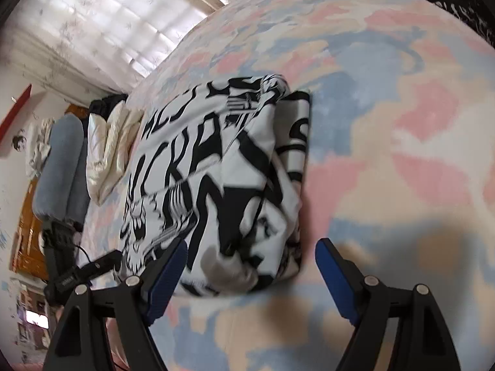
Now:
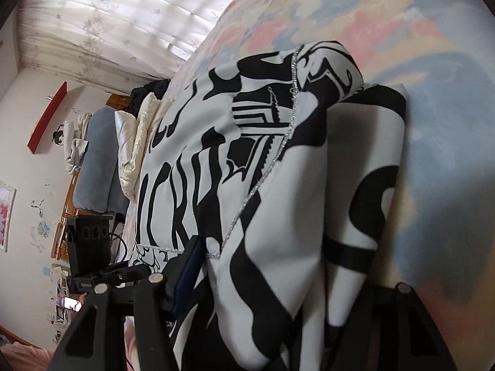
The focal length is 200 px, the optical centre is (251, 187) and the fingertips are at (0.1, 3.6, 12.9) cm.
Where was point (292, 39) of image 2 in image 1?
[252, 67]
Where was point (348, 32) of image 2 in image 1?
[287, 65]
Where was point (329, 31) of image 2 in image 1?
[276, 64]
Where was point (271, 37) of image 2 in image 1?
[236, 64]
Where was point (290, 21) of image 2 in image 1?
[251, 54]
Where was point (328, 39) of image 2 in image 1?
[278, 73]
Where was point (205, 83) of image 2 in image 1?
[203, 90]
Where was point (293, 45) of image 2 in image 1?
[253, 71]
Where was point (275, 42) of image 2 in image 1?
[239, 68]
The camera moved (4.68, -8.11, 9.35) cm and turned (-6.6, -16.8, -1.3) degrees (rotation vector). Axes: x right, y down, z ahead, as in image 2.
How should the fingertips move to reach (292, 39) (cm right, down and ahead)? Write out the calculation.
In image 1: (252, 67)
Lens distortion: too large to triangulate
Depth by eye ≈ 17.3 cm
Right of the camera ≈ 4.6 cm
Down from the camera ≈ -16.4 cm
Offset = (right, down, depth) - fingertips = (4.6, -16.4, 17.3) - (0.1, 3.6, 12.9) = (4.5, -20.0, 4.4) cm
Would closing now pinch that exact spot? no
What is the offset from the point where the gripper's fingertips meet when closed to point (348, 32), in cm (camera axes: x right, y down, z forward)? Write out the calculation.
In image 1: (287, 65)
Lens distortion: too large to triangulate
Depth by eye ≈ 11.0 cm
Right of the camera ≈ 7.9 cm
Down from the camera ≈ -12.6 cm
Offset = (right, down, depth) - fingertips = (7.9, -12.6, 11.0) - (0.1, 3.6, 12.9) = (7.8, -16.2, -1.9) cm
Would closing now pinch that exact spot? no
